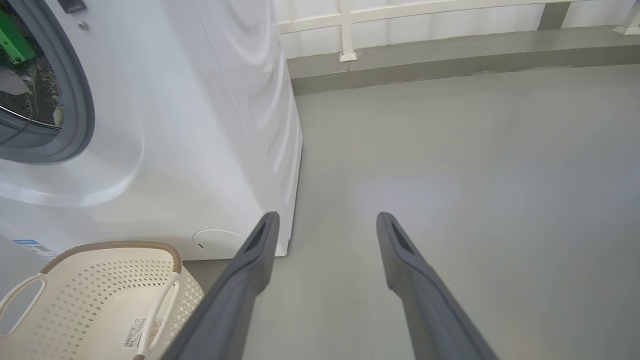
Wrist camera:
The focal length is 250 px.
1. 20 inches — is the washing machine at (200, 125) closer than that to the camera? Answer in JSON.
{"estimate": true}
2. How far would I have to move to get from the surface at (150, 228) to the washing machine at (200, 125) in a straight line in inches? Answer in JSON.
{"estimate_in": 10.1}
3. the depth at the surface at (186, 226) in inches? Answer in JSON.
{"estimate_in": 15.5}
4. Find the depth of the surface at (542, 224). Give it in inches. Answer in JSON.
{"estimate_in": 17.5}
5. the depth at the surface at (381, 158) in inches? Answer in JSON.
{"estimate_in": 25.4}
